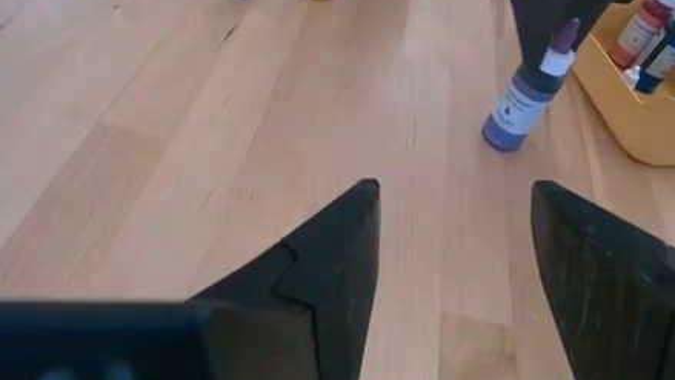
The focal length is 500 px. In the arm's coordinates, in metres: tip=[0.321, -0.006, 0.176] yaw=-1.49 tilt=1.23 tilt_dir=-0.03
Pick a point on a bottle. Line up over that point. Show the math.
Bottle: at (514, 110)
Where the gripper would land: below the image
Error right in the image: about 0.112 m
Error up in the image: about 0.218 m
Image right, in the arm's axes = (cos(yaw), sin(yaw)) = (cos(-1.49), sin(-1.49)) = (0.081, -0.997)
Image up, in the arm's axes = (-sin(yaw), cos(yaw)) = (0.997, 0.081)
Move = error right * image right + error up * image up = 0.112 * (0.081, -0.997) + 0.218 * (0.997, 0.081) = (0.226, -0.094) m
New position = tip + move = (0.321, -0.006) + (0.226, -0.094) = (0.547, -0.100) m
Length of the move = sqrt(0.226^2 + (-0.094)^2) = 0.245 m
Lined up to begin with (within 0.02 m)? 0.245 >= 0.02, so no
